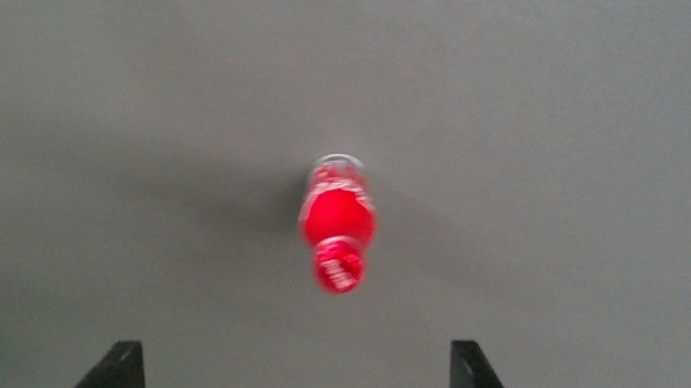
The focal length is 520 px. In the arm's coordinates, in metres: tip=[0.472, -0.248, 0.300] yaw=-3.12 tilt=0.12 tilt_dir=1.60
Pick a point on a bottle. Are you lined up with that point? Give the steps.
Bottle: pixel (337, 216)
Spot straight below the gripper: (313, 147)
Offset right in the image ~ 0.018 m
Offset up in the image ~ -0.017 m
Image right, in the arm's axes = (cos(yaw), sin(yaw)) = (cos(-3.12), sin(-3.12)) = (-1.000, -0.022)
Image up, in the arm's axes = (-sin(yaw), cos(yaw)) = (0.022, -1.000)
Move = offset right * image right + offset up * image up = 0.018 * (-1.000, -0.022) + (-0.017) * (0.022, -1.000) = (-0.018, 0.017) m
Goal = tip + move = (0.472, -0.248) + (-0.018, 0.017) = (0.454, -0.231) m
Distance to move = sqrt((-0.018)**2 + 0.017**2) = 0.025 m
Lined up (within 0.02 m)? 0.025 >= 0.02, so no
